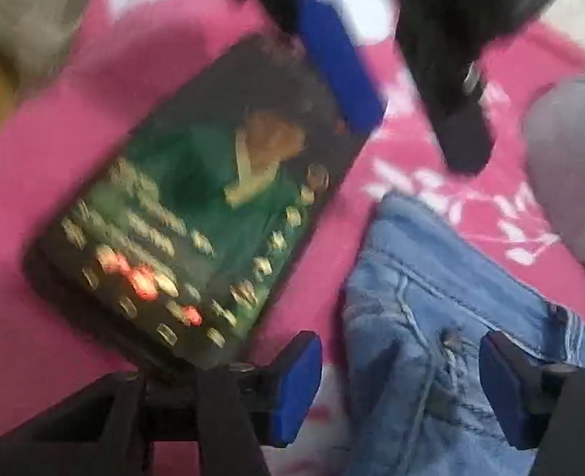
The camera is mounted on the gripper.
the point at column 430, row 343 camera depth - 0.175 meters
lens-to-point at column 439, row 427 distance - 0.156 meters
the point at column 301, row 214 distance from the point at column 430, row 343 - 0.064 meters
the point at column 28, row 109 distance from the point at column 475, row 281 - 0.187 meters
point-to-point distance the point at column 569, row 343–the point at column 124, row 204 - 0.198 meters
